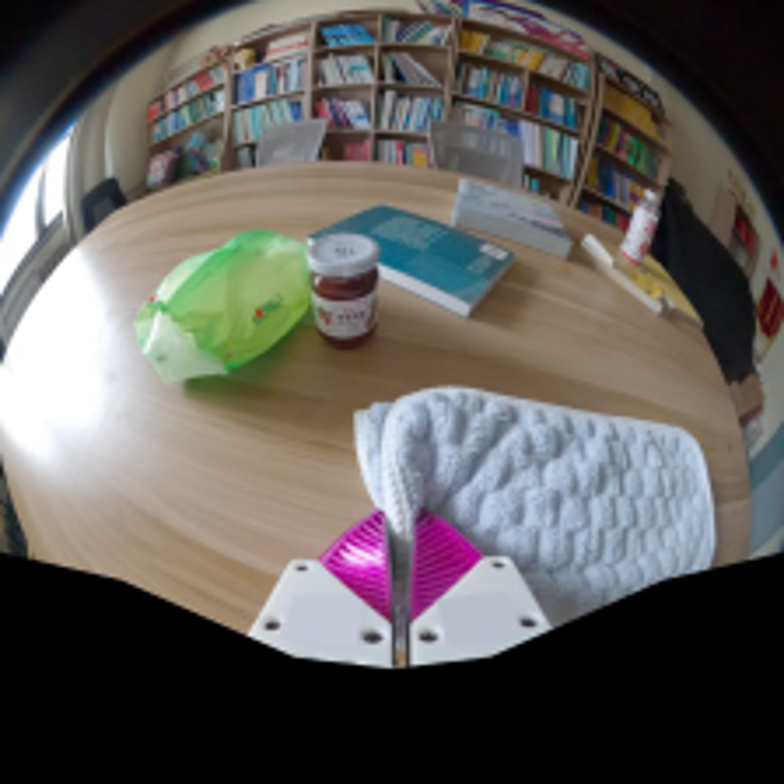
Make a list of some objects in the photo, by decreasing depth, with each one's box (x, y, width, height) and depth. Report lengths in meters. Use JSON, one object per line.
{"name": "gray chair", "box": [430, 122, 95, 67], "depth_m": 0.980}
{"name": "teal book", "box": [308, 206, 206, 109], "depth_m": 0.342}
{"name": "green plastic bag", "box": [136, 231, 176, 151], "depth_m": 0.230}
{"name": "glass jam jar", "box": [308, 234, 70, 116], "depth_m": 0.214}

